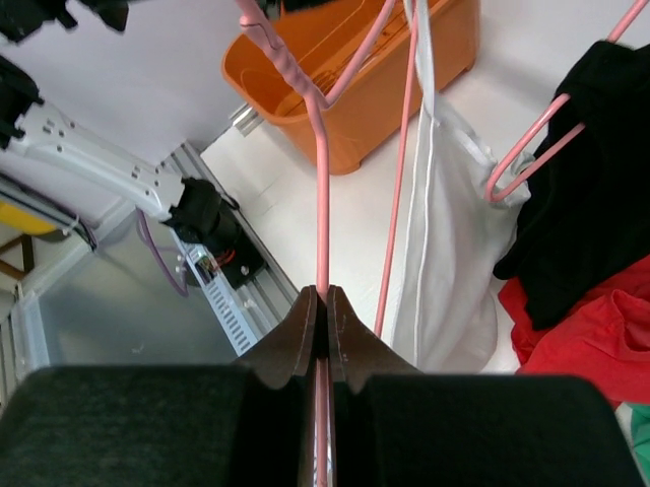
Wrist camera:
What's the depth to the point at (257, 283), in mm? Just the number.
634
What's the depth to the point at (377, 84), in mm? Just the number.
524
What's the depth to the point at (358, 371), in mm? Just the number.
72
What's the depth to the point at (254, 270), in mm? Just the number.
636
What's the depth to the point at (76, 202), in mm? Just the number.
814
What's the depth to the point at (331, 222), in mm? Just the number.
630
